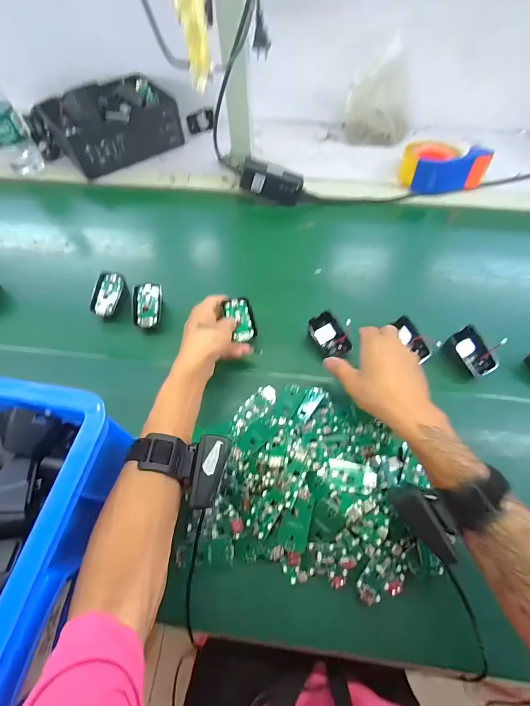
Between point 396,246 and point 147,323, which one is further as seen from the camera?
point 396,246

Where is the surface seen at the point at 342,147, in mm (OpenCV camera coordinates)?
(175, -465, 750)

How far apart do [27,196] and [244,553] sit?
0.890 m

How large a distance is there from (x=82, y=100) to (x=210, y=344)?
0.680m

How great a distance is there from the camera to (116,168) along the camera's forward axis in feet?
2.333

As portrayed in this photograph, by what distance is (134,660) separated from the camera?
22.8 cm

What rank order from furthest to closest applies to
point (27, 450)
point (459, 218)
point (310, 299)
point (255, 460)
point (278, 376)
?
point (310, 299)
point (459, 218)
point (278, 376)
point (255, 460)
point (27, 450)

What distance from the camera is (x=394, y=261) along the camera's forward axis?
945 mm

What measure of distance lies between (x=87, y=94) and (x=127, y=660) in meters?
0.929

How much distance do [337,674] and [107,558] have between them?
33.4cm

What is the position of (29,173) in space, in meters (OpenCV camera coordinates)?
(-0.521, -0.397, 0.735)

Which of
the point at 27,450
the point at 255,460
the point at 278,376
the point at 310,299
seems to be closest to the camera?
the point at 27,450

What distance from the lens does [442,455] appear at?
295 mm

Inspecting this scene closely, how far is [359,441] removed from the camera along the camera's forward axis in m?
0.408

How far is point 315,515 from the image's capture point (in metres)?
0.368

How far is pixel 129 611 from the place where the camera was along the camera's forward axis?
25.4 centimetres

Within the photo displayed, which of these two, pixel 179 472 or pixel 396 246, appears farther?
pixel 396 246

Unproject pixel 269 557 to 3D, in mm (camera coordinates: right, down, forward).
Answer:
(5, 223, 363)

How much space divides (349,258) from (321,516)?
2.650ft

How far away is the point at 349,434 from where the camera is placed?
0.418 meters

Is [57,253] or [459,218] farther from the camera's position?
[459,218]

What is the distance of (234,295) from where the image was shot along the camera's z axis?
1.310 metres

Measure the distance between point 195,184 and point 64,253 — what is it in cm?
29.2
